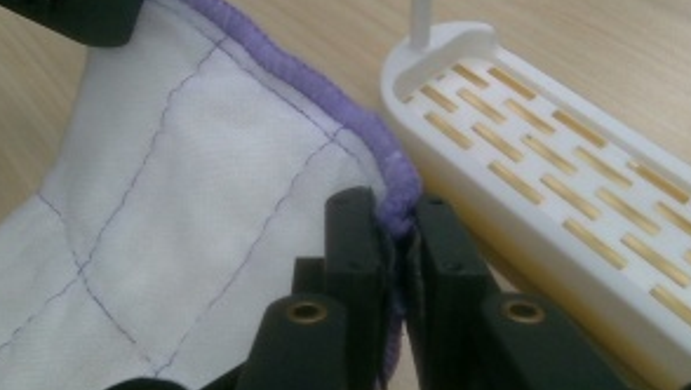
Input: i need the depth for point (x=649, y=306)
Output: roughly 0.138 m
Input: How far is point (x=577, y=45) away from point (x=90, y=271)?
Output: roughly 0.220 m
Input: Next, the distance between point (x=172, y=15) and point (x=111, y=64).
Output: roughly 0.037 m
